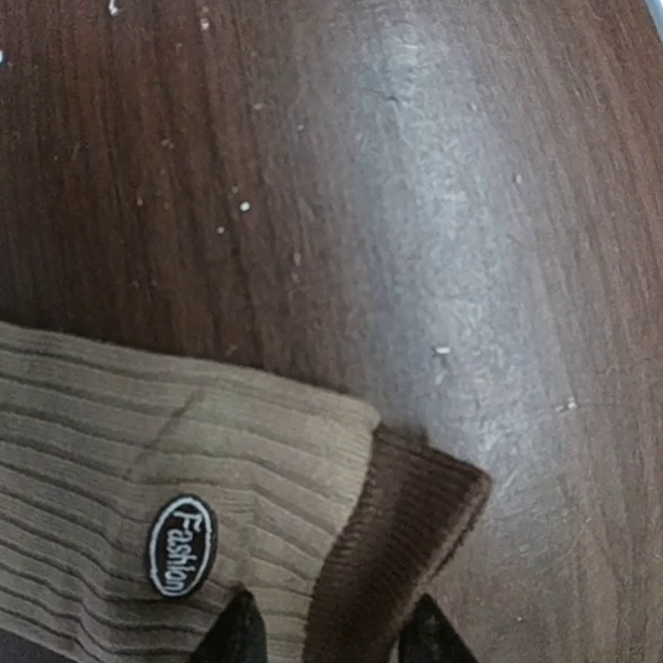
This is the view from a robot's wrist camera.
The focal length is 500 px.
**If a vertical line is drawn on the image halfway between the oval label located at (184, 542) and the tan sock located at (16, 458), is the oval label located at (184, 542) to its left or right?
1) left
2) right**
2

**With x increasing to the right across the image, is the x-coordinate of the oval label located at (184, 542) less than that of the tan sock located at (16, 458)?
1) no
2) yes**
1

